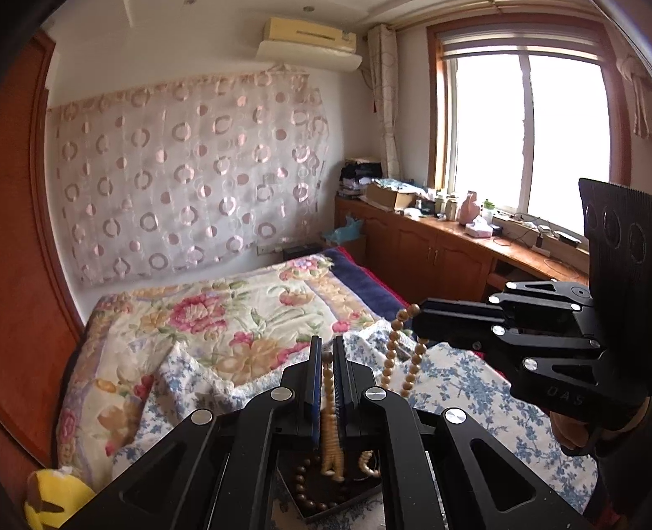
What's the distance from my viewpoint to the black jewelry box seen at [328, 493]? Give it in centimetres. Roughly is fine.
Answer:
Approximately 22cm.
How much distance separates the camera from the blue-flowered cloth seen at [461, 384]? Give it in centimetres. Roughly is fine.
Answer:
Approximately 38cm.
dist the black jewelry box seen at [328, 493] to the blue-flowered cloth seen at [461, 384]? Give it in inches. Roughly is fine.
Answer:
Approximately 12in.
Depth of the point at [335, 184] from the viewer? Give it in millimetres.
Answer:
Approximately 2255mm.
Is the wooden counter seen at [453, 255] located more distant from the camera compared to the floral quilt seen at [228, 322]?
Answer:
Yes.
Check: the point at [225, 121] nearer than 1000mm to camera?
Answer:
No.
